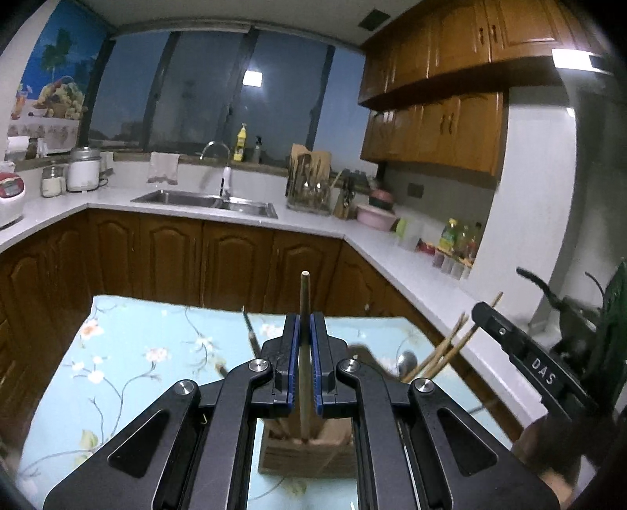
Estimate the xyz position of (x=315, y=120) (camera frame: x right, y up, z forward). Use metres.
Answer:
(0.103, 1.061, 1.658)

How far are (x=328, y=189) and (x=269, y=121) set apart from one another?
71.1 cm

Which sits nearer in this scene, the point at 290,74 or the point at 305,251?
the point at 305,251

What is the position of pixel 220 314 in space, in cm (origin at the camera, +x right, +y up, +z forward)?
(-17.5, -12.1, 48.7)

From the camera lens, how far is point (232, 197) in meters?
1.539

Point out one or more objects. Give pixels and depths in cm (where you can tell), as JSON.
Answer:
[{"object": "metal spoon", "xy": [406, 360], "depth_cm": 23.1}, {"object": "dark thin utensil", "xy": [251, 333]}, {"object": "wooden chopstick", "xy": [305, 297]}, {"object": "wooden utensil holder", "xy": [306, 450], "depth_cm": 17.1}, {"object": "sink", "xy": [204, 200], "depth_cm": 139.1}, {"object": "light blue floral cloth", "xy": [129, 353], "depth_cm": 31.2}]

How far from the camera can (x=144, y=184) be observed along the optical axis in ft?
4.603

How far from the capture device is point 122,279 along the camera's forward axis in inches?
42.70

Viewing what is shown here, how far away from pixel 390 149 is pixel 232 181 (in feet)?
3.454

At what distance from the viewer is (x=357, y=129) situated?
170.1 centimetres

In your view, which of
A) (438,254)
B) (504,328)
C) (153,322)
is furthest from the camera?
(438,254)

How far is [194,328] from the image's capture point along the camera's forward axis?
424 millimetres

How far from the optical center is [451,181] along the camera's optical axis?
116.6 cm

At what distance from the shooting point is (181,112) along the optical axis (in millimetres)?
1420

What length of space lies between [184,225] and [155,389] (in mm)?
934

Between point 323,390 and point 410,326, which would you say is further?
point 410,326

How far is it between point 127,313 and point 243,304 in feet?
2.983

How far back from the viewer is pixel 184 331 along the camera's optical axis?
1.335 feet
